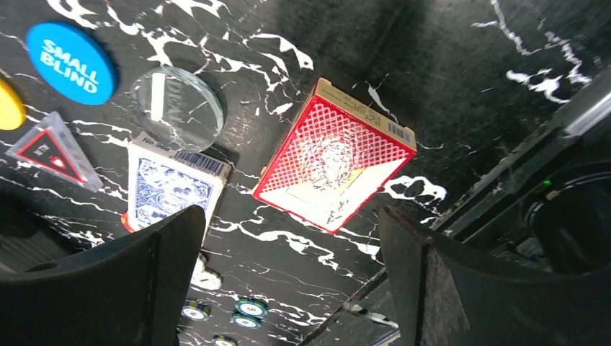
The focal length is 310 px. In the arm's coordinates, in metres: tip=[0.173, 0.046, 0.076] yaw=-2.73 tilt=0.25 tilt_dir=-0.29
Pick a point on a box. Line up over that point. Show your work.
Box: at (346, 148)
Going straight down, the gripper lands at: (306, 156)
Offset right in the image ≈ 0.022 m
Offset up in the image ≈ 0.009 m
Image right, in the arm's axes = (cos(yaw), sin(yaw)) = (cos(-2.73), sin(-2.73)) = (-0.916, -0.400)
Image up, in the arm's axes = (-sin(yaw), cos(yaw)) = (0.400, -0.916)
Move = offset right × image right + offset up × image up = 0.022 × (-0.916, -0.400) + 0.009 × (0.400, -0.916) = (-0.017, -0.017) m
Target = tip + move = (0.173, 0.046) + (-0.017, -0.017) = (0.156, 0.029) m
Length of the move = √((-0.017)² + (-0.017)²) = 0.024 m
Lined up to begin with (within 0.02 m)? 0.024 ≥ 0.02, so no
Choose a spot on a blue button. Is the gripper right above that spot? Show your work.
Blue button: at (70, 60)
Going straight down, the gripper lands at: (306, 156)
Offset right in the image ≈ -0.144 m
Offset up in the image ≈ 0.042 m
Image right, in the arm's axes = (cos(yaw), sin(yaw)) = (cos(-2.73), sin(-2.73)) = (-0.916, -0.400)
Image up, in the arm's axes = (-sin(yaw), cos(yaw)) = (0.400, -0.916)
Move = offset right × image right + offset up × image up = -0.144 × (-0.916, -0.400) + 0.042 × (0.400, -0.916) = (0.149, 0.019) m
Target = tip + move = (0.173, 0.046) + (0.149, 0.019) = (0.322, 0.065) m
Length of the move = √(0.149² + 0.019²) = 0.150 m
Lined up (within 0.02 m)? 0.150 ≥ 0.02, so no
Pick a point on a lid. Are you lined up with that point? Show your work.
Lid: at (179, 112)
Going straight down, the gripper lands at: (306, 156)
Offset right in the image ≈ -0.082 m
Offset up in the image ≈ 0.014 m
Image right, in the arm's axes = (cos(yaw), sin(yaw)) = (cos(-2.73), sin(-2.73)) = (-0.916, -0.400)
Image up, in the arm's axes = (-sin(yaw), cos(yaw)) = (0.400, -0.916)
Move = offset right × image right + offset up × image up = -0.082 × (-0.916, -0.400) + 0.014 × (0.400, -0.916) = (0.081, 0.020) m
Target = tip + move = (0.173, 0.046) + (0.081, 0.020) = (0.254, 0.066) m
Length of the move = √(0.081² + 0.020²) = 0.083 m
Lined up (within 0.02 m)? 0.083 ≥ 0.02, so no
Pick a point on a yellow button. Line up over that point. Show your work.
Yellow button: at (11, 106)
Going straight down, the gripper lands at: (306, 156)
Offset right in the image ≈ -0.212 m
Offset up in the image ≈ 0.005 m
Image right, in the arm's axes = (cos(yaw), sin(yaw)) = (cos(-2.73), sin(-2.73)) = (-0.916, -0.400)
Image up, in the arm's axes = (-sin(yaw), cos(yaw)) = (0.400, -0.916)
Move = offset right × image right + offset up × image up = -0.212 × (-0.916, -0.400) + 0.005 × (0.400, -0.916) = (0.196, 0.080) m
Target = tip + move = (0.173, 0.046) + (0.196, 0.080) = (0.369, 0.126) m
Length of the move = √(0.196² + 0.080²) = 0.212 m
Lined up to begin with (within 0.02 m)? 0.212 ≥ 0.02, so no
